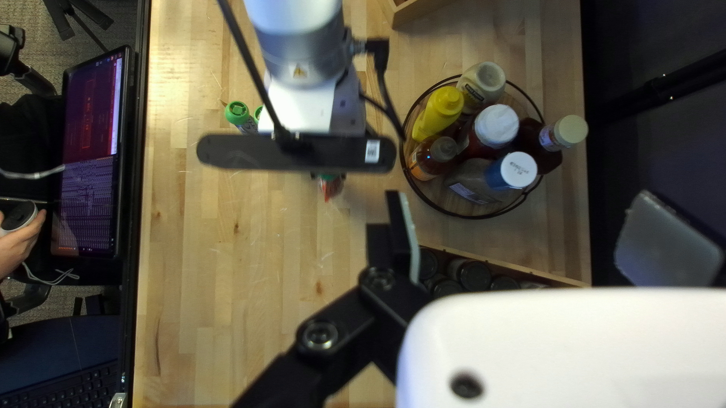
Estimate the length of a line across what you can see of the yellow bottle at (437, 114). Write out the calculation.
True span ≈ 4.2 cm
Endpoints: (425, 107), (451, 123)
Apparent span = √((451 - 425)² + (123 - 107)²) = 31 px
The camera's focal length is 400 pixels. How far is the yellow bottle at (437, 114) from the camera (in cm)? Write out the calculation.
Distance from the camera = focal length × true span / apparent span = 400 × 4.2 / 31 = 54.2 cm
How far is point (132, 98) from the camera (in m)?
0.68
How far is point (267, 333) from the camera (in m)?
0.66
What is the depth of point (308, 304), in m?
0.67
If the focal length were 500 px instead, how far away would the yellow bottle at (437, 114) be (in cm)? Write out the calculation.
Distance from the camera = focal length × true span / apparent span = 500 × 4.2 / 31 = 67.7 cm
